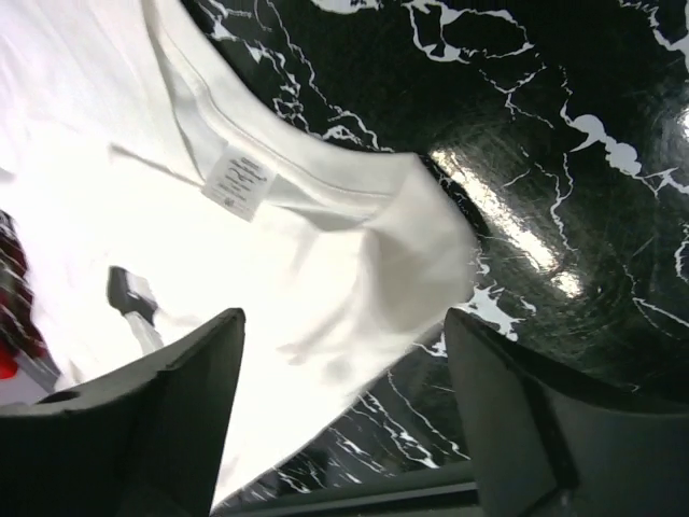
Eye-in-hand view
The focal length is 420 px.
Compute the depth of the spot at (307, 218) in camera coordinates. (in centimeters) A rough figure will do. About 23 centimeters.
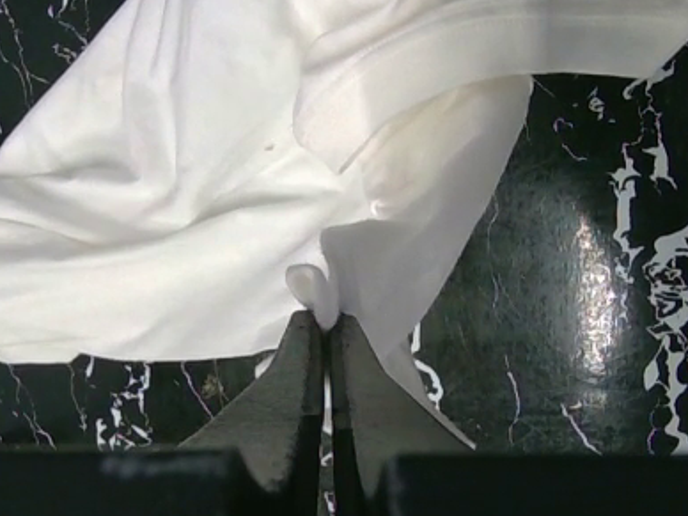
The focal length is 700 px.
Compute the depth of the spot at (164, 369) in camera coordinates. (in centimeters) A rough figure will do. About 45 centimeters.
